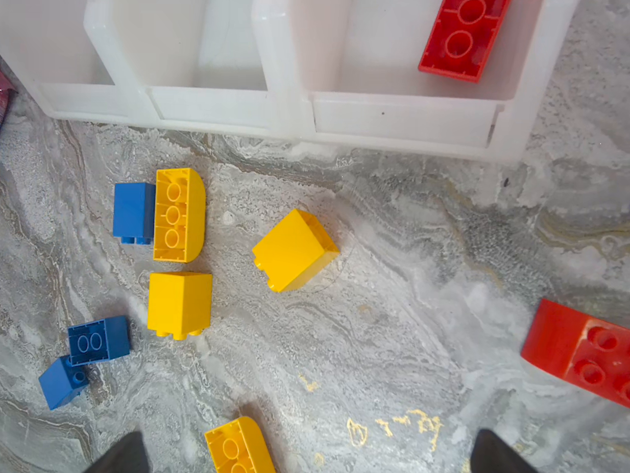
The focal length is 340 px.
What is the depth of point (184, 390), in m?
0.279
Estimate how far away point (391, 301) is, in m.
0.217
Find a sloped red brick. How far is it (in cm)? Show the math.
Position in the image: (598, 357)
Opposite edges: (582, 388), (607, 322)
Span in the image = sqrt((607 - 582)^2 + (388 - 322)^2) = 71 px
Physical span: about 3.1 cm
Depth = focal length * physical span / span in the image = 340 * 3.1 / 71 = 14.8 cm
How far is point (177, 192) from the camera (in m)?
0.265
